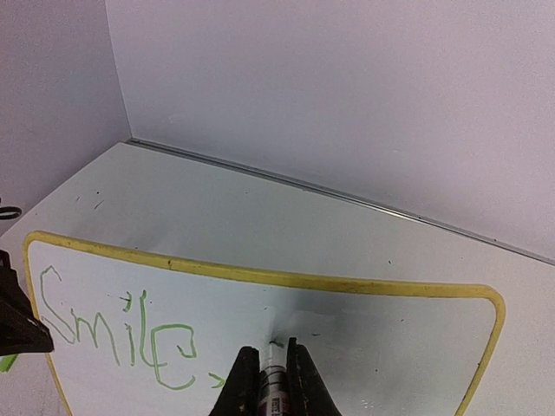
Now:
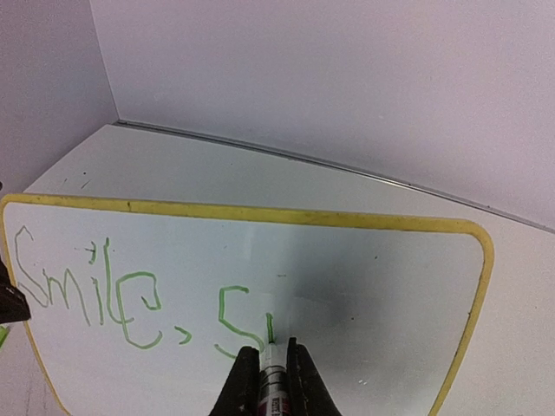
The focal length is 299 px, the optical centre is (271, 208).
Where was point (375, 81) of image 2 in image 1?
[391, 117]
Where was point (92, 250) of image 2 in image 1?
[127, 300]
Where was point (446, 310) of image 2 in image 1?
[458, 362]
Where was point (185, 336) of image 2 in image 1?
[218, 382]
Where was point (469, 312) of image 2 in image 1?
[478, 362]
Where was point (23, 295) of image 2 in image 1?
[47, 329]
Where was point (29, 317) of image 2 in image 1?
[51, 350]
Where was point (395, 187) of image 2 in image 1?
[406, 221]
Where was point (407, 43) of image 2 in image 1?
[425, 82]
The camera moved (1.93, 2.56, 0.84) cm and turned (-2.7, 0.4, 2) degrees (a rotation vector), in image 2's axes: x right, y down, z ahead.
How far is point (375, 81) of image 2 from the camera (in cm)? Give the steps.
Same point in image 1: (391, 117)
Lens distortion: too large to triangulate
Depth ≈ 39.4 cm
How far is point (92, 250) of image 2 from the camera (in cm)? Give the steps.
Same point in image 1: (127, 300)
Lens distortion: too large to triangulate
Depth ≈ 15.1 cm
